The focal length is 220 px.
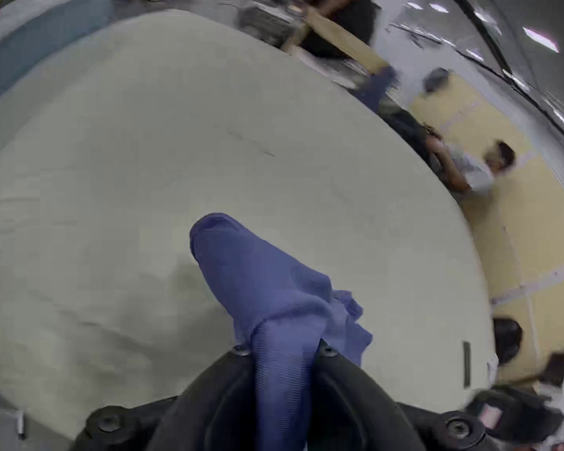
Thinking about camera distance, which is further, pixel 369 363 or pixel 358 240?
pixel 358 240

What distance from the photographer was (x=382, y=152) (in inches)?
27.01

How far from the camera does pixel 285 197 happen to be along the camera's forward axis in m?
0.34

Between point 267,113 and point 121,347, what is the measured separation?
0.47m

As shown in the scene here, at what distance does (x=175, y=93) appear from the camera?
33.1 cm

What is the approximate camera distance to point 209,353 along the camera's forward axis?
7.66 inches

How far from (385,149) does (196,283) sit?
763 mm

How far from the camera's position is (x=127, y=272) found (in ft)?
0.62

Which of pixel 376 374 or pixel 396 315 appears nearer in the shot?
pixel 376 374

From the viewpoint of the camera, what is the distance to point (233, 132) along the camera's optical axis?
14.01 inches

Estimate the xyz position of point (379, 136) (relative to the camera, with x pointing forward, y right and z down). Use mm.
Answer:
(766, 376, -353)

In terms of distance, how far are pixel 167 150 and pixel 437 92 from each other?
3.51 meters

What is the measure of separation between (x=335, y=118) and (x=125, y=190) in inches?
23.08

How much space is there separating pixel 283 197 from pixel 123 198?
0.742 feet

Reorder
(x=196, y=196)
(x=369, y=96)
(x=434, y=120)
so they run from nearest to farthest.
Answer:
(x=196, y=196) → (x=369, y=96) → (x=434, y=120)

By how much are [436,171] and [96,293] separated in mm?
1837

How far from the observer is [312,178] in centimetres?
40.4

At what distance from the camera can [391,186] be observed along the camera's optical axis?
23.23 inches

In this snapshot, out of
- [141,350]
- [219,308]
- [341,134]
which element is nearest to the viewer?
[141,350]

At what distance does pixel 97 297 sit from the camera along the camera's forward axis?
0.16m

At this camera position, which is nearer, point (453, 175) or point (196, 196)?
point (196, 196)

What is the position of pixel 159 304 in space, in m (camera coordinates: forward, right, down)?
(0.193, -0.125, 0.078)

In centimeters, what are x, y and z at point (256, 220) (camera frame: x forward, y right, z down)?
(29.8, -3.5, -0.6)
